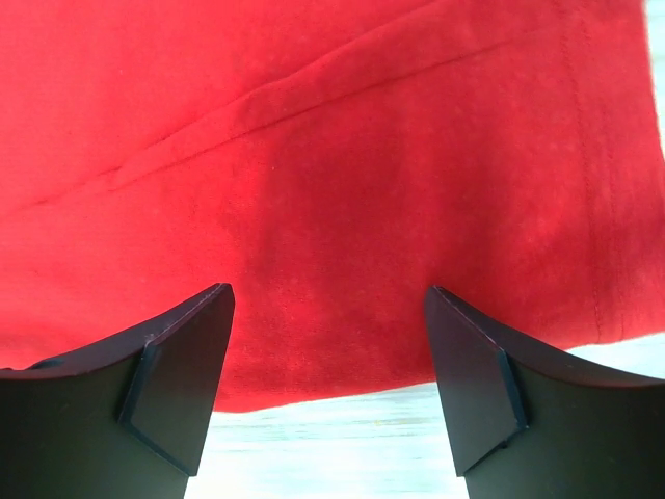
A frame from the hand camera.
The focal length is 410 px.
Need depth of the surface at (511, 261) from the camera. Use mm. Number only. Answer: 141
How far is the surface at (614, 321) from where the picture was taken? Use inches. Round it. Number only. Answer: 5
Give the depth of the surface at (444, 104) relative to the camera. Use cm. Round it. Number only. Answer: 13
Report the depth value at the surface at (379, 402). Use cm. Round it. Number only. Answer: 17
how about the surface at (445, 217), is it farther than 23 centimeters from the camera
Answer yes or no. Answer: No.
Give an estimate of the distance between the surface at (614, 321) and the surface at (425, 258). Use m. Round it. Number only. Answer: 0.07
